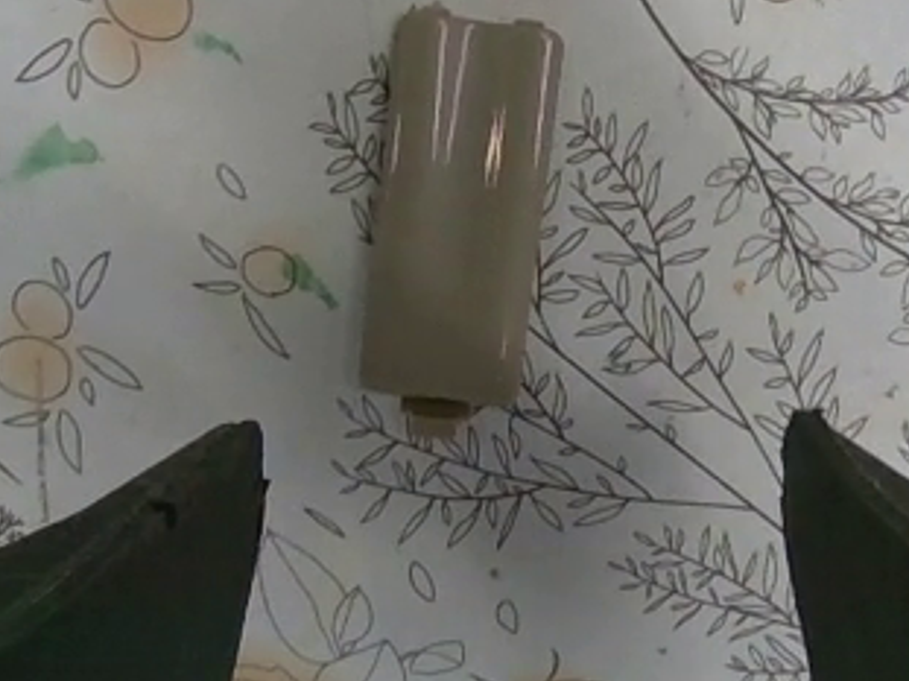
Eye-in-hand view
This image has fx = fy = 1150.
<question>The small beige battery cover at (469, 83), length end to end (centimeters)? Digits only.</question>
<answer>6.2</answer>
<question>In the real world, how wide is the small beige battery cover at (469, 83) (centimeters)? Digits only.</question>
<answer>2.4</answer>
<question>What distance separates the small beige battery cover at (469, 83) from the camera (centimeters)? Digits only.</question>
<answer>16.7</answer>
